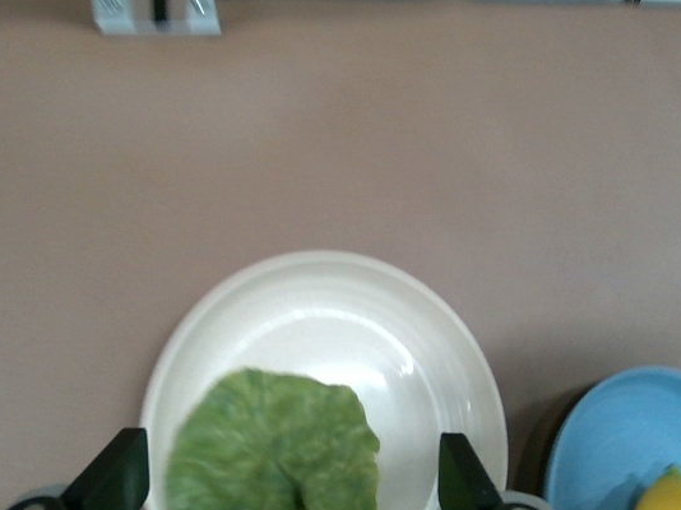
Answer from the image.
Let me know the depth of the beige plate at x=336, y=288.
Answer:
roughly 294 mm
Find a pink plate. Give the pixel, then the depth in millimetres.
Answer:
I'd need a view that shows the pink plate, and this one doesn't.
